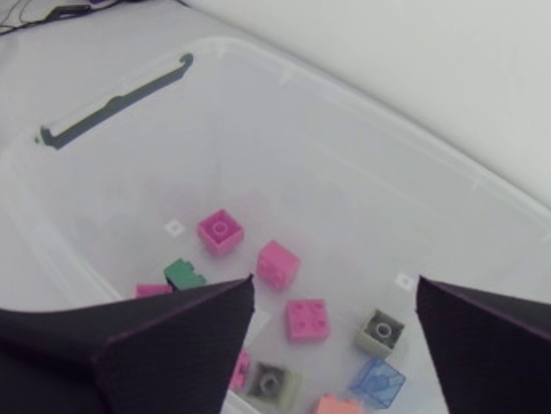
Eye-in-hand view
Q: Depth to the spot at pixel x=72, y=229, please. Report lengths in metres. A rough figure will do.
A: 0.32 m.
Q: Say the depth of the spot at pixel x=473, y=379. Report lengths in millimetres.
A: Around 69 mm.
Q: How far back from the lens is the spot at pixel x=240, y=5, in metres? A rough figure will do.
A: The spot at pixel x=240, y=5 sits about 0.62 m away.
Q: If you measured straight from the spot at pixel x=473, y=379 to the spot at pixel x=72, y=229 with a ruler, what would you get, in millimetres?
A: Approximately 357 mm.
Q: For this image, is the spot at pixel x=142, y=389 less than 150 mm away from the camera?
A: yep
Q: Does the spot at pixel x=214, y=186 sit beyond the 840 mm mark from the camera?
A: nope
